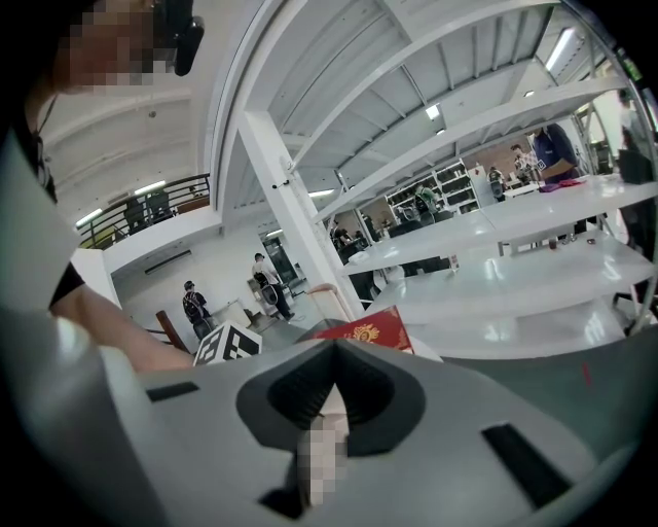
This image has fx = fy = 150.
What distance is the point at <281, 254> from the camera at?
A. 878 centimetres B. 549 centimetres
B
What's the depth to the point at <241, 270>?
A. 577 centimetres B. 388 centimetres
B
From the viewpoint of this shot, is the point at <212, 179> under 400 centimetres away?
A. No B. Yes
B
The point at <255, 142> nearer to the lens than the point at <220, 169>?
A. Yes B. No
A
